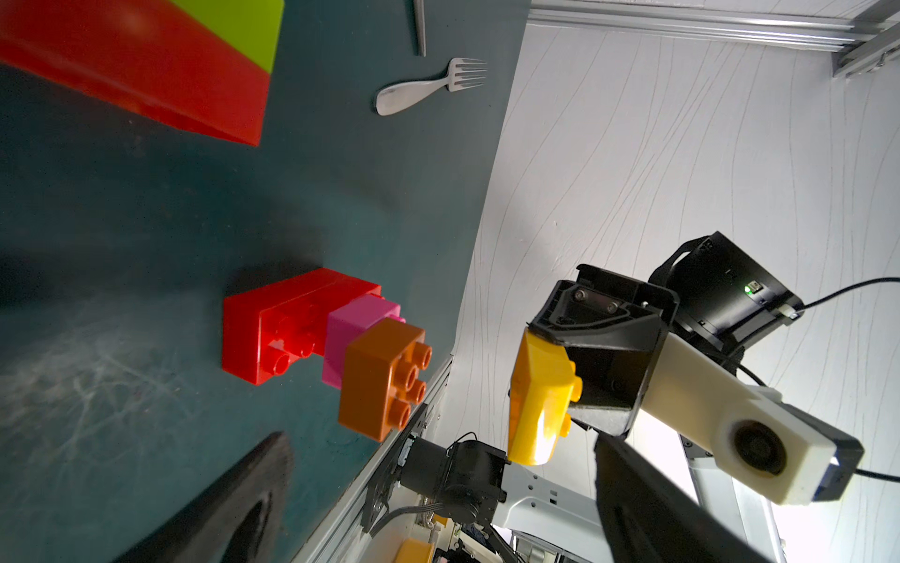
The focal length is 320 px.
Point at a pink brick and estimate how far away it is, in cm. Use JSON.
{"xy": [351, 319], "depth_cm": 13.7}
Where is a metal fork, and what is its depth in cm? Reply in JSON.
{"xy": [467, 71], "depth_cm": 34.1}
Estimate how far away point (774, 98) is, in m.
0.59
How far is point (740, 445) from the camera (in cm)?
16.3
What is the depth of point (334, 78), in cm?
15.7
